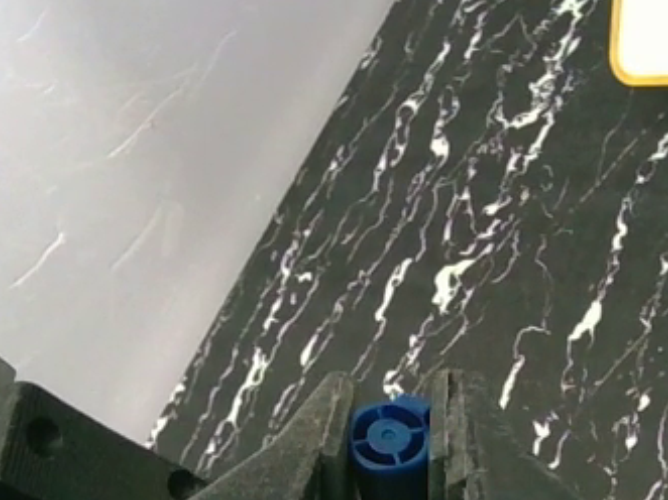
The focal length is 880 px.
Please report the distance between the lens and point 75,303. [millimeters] 752 millimetres
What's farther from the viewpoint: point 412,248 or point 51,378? Point 51,378
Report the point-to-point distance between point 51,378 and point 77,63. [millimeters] 256 millimetres
